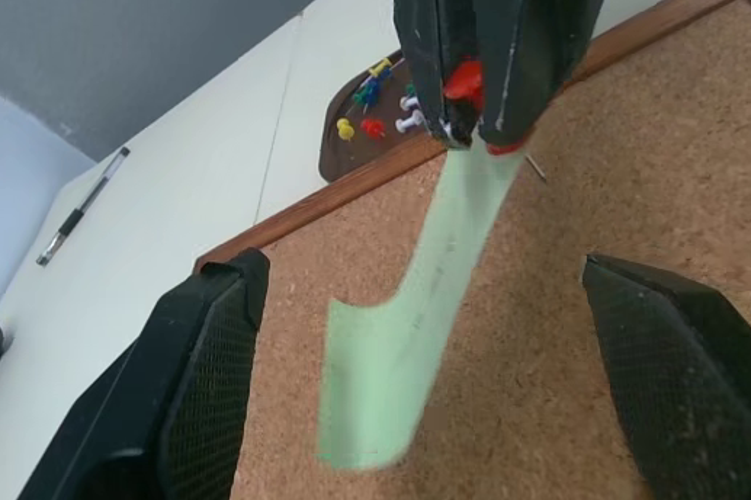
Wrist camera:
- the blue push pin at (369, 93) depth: 310 millimeters.
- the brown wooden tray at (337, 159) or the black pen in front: The brown wooden tray.
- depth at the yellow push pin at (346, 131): 298 millimeters.
